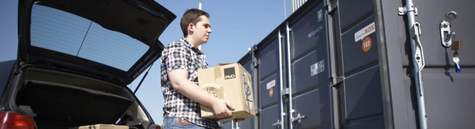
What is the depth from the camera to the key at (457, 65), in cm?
278.9
